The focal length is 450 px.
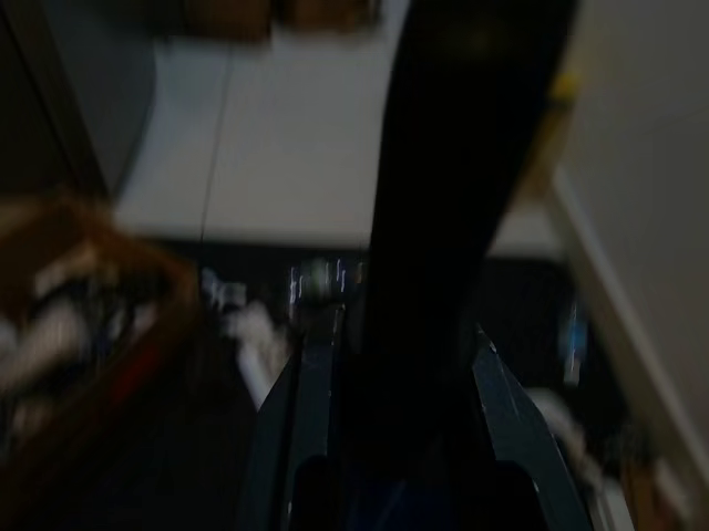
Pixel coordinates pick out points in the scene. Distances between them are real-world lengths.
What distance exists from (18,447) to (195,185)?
56.8 cm

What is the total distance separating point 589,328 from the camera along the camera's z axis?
2.729 ft

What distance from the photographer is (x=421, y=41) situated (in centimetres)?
6.5

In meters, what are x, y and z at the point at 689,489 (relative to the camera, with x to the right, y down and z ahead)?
(0.504, 0.340, 0.671)

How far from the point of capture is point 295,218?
88.0cm

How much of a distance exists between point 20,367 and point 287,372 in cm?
60.4

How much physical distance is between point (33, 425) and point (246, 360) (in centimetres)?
27.1

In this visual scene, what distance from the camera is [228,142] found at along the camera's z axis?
38.34 inches

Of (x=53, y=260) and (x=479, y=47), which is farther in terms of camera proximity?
(x=53, y=260)

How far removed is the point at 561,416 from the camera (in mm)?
705

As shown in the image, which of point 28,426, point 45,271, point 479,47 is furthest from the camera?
point 45,271

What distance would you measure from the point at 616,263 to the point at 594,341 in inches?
6.10

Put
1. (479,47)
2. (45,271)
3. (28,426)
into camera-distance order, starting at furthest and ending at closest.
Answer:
1. (45,271)
2. (28,426)
3. (479,47)

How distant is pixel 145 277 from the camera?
2.065 feet

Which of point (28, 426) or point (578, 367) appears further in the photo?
point (578, 367)

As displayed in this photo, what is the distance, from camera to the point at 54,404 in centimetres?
55.7

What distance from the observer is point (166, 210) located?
33.26 inches

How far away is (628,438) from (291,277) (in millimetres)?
605

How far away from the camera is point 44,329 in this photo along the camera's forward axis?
1.760ft

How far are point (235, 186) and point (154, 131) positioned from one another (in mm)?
234

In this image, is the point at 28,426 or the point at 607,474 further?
the point at 607,474

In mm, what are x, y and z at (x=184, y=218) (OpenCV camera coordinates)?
(-325, -89, 841)

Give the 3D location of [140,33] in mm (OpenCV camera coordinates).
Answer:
(-438, -470, 895)
